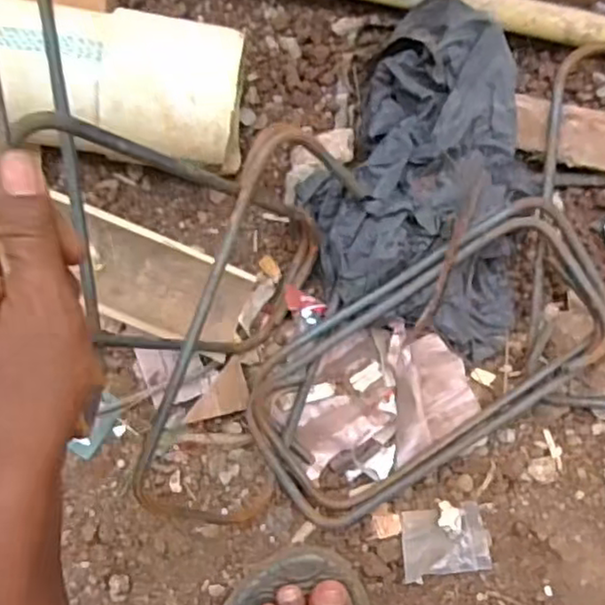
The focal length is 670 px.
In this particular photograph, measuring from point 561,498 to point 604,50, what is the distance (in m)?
0.319

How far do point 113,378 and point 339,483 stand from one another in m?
0.187

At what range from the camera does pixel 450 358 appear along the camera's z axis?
1.573 feet

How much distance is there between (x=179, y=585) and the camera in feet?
1.555

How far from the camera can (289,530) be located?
18.72 inches

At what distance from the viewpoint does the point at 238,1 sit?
0.537m

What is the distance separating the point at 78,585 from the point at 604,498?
388 millimetres

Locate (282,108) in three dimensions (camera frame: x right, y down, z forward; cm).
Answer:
(-1.6, -14.4, 53.1)

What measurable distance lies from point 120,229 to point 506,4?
1.027ft

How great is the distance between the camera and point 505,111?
467 mm

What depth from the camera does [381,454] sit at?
1.569 ft

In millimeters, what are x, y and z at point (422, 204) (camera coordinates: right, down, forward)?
(80, -63, 463)

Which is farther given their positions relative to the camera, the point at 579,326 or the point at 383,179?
the point at 579,326

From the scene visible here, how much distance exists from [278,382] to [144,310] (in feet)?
0.413

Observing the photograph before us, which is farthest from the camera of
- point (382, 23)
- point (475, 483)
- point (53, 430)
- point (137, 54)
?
point (382, 23)

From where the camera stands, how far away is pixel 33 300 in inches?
9.55

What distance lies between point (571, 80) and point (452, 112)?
126mm

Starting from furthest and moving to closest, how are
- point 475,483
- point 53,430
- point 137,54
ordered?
point 475,483, point 137,54, point 53,430

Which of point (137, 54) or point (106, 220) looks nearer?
point (137, 54)

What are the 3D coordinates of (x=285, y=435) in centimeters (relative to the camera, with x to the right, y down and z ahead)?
(-1.3, 9.4, 45.9)

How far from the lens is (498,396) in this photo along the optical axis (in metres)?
0.486

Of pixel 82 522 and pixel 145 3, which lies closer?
pixel 82 522

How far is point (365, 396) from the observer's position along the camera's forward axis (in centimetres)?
48.5
